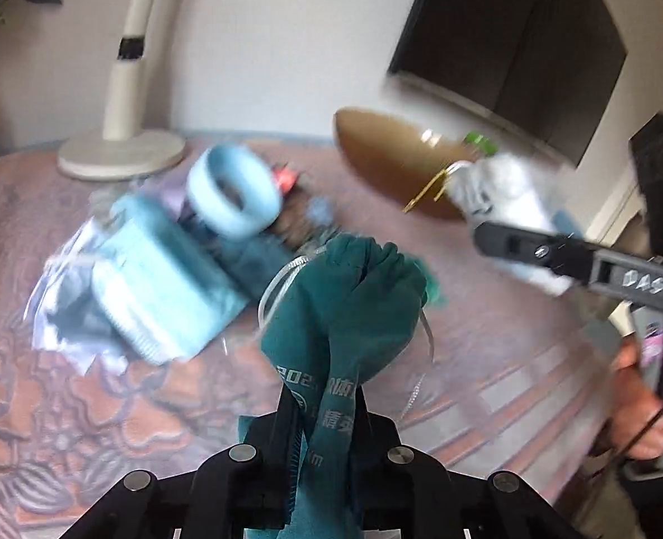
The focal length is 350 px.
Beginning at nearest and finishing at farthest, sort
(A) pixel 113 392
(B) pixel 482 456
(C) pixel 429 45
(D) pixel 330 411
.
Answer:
(D) pixel 330 411, (A) pixel 113 392, (B) pixel 482 456, (C) pixel 429 45

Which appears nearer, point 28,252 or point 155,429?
point 155,429

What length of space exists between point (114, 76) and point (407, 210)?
1.280 ft

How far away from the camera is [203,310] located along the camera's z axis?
16.5cm

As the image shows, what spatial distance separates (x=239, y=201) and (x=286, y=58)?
36.1 centimetres

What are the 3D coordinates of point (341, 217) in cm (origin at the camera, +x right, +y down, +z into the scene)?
(1.1, -5.5, 36.2)

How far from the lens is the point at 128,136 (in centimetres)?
34.6

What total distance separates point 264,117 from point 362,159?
0.785 ft

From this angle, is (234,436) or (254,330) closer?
(234,436)

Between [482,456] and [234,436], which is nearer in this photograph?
[234,436]

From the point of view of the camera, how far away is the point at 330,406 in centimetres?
8.8

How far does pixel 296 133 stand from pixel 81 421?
0.547 metres

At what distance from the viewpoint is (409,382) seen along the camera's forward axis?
8.71 inches

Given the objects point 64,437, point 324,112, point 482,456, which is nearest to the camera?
point 64,437

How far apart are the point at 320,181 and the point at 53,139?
397 millimetres

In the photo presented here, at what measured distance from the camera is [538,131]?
716 mm

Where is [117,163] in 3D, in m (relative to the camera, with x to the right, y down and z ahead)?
(-0.215, -0.113, 0.290)

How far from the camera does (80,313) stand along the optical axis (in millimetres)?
140

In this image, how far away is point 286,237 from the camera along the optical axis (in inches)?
10.33

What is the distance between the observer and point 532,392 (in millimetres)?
245

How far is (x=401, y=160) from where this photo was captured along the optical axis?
1.820 ft

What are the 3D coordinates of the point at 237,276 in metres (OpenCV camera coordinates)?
(-0.061, 0.004, 0.218)
